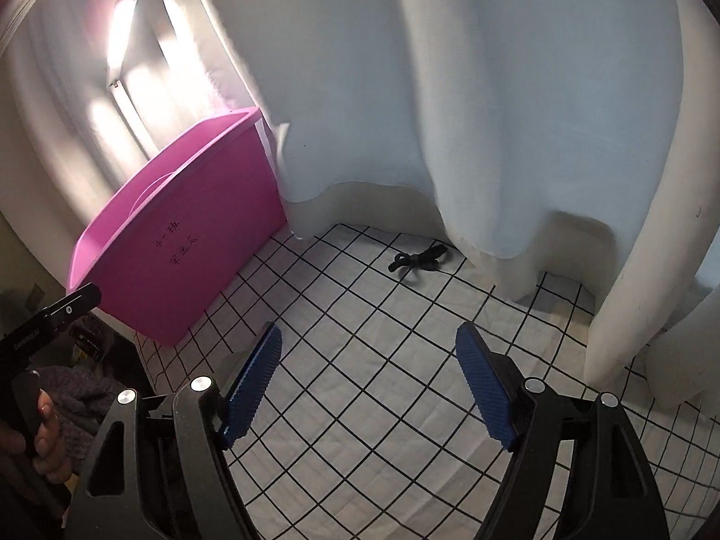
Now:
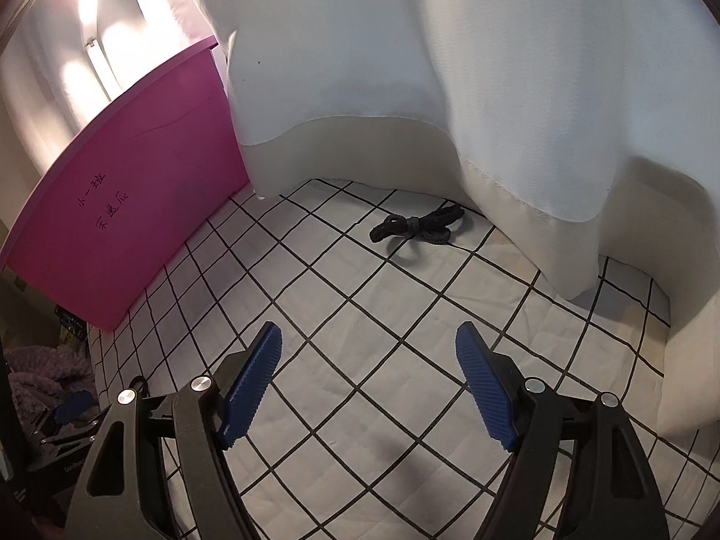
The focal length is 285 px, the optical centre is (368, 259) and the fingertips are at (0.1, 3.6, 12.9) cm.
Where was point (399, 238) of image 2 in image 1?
[406, 268]
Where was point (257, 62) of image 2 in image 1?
[303, 145]
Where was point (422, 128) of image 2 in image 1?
[416, 194]
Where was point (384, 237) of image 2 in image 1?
[397, 268]
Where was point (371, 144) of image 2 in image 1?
[383, 202]
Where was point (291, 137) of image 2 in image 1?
[324, 195]
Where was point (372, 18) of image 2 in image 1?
[384, 119]
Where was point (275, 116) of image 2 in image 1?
[313, 181]
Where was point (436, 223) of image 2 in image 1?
[429, 257]
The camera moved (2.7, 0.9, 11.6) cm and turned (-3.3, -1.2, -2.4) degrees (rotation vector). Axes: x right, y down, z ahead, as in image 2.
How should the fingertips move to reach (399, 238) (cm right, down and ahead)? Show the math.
In image 1: (406, 268)
Lens distortion: small
With the camera's turn undone = (406, 268) rotated by (3.3, 1.2, 2.4) degrees = (412, 253)
Parallax in y = 253 - 238 = 15 px
Pixels from centre = 253 - 259 = -6 px
Depth = (focal length * move down - pixels from centre * move ahead) / parallax = (285 * 0.9 - (-6) * 11.6) / 15 = (256.5 - (-69.6)) / 15 = 326.1 / 15 = 21.7 cm
Right of the camera = (x - centre x) * depth / focal length = (399 - 368) * 21.7 / 285 = 2.4 cm
Down from the camera = (y - centre y) * depth / focal length = (238 - 259) * 21.7 / 285 = -1.6 cm
Offset = (right, down, depth) - fingertips = (2.4, -1.6, 21.7) - (0.1, 3.6, 12.9) = (2.3, -5.2, 8.8) cm
Between the fingers? no
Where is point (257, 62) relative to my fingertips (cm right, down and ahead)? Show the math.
In image 1: (303, 145)
Lens distortion: too large to triangulate
Depth by eye: about 17.6 cm
Right of the camera: about -9.0 cm
Down from the camera: about -15.9 cm
Offset = (right, down, depth) - fingertips = (-9.0, -15.9, 17.6) - (0.1, 3.6, 12.9) = (-9.1, -19.5, 4.7) cm
Between the fingers? no
